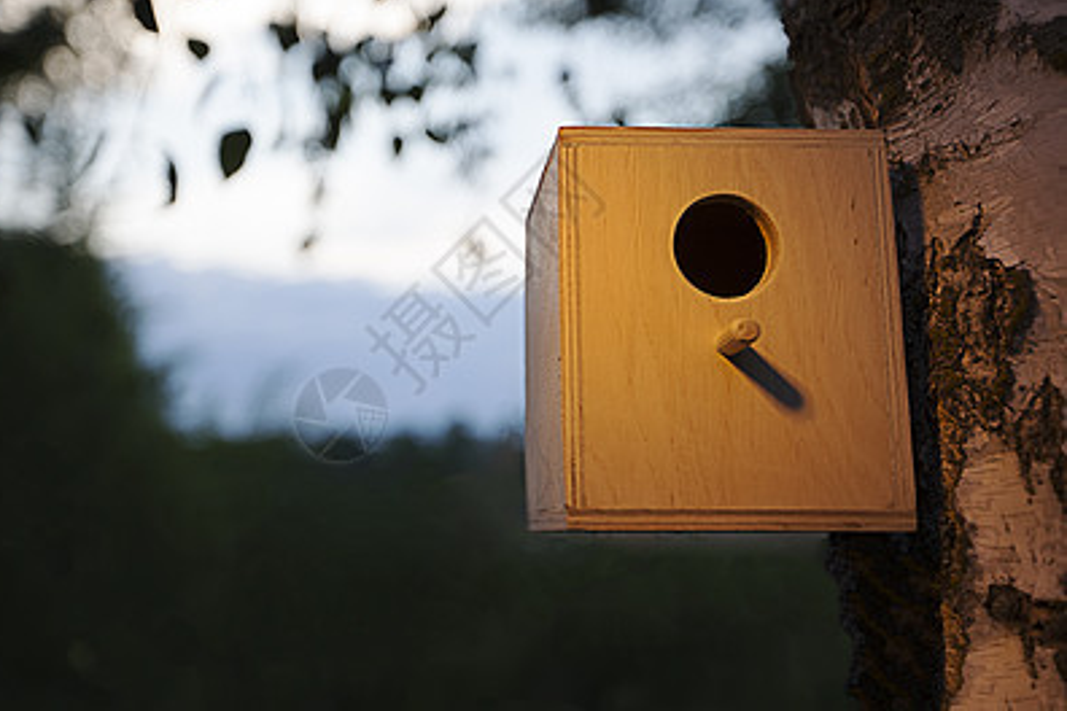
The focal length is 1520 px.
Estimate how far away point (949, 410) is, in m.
0.645
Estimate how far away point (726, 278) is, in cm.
79.9
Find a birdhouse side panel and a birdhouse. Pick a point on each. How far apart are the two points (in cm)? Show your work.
Birdhouse side panel: pixel (545, 359), depth ≈ 70.3 cm
Birdhouse: pixel (715, 332), depth ≈ 63.1 cm
Gap in the image plane ≈ 6.7 cm
Depth gap = 70.3 − 63.1 = 7.2 cm
Total distance = √(gap in the image plane² + depth gap²) = √(6.7² + 7.2²) = 9.8 cm
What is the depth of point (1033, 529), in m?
0.600
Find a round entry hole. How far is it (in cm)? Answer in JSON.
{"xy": [723, 246], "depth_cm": 78.7}
